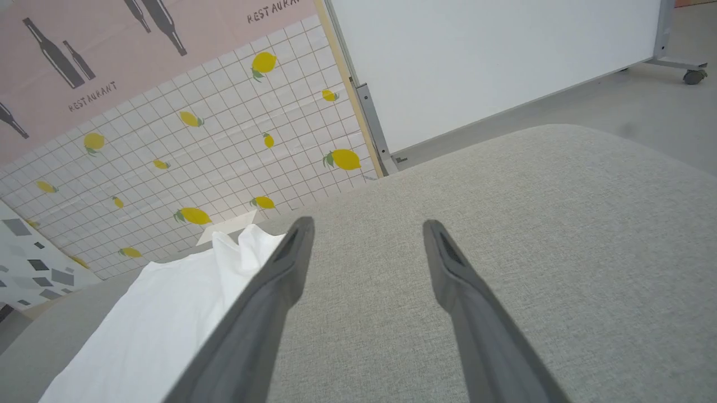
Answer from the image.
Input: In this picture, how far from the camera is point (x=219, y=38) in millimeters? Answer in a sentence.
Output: The picture puts point (x=219, y=38) at a depth of 704 millimetres.
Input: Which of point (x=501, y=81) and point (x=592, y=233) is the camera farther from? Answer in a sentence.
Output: For point (x=501, y=81) versus point (x=592, y=233), the deeper object is point (x=501, y=81).
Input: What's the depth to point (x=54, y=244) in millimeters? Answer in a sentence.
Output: Point (x=54, y=244) lies at roughly 997 millimetres from the camera.
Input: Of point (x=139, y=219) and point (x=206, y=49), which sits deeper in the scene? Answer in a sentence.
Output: Comparing point (x=206, y=49) and point (x=139, y=219), the more distant object is point (x=139, y=219).
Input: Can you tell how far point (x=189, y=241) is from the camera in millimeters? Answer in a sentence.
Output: In this image, the depth of point (x=189, y=241) is roughly 1041 millimetres.
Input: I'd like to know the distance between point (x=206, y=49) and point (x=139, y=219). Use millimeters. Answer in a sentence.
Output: Point (x=206, y=49) and point (x=139, y=219) sit about 662 millimetres from each other.
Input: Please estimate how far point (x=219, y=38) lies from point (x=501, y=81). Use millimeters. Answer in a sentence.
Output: The actual distance between point (x=219, y=38) and point (x=501, y=81) is close to 928 millimetres.
